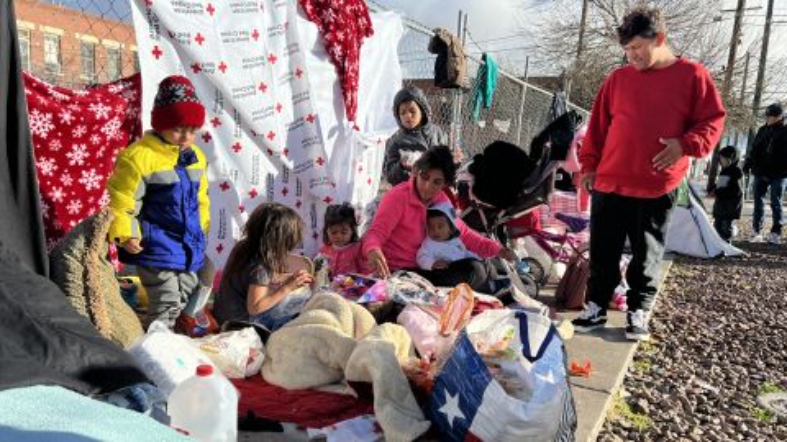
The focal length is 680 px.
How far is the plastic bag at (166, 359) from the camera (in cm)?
262.9
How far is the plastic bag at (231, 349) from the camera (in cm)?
316.6
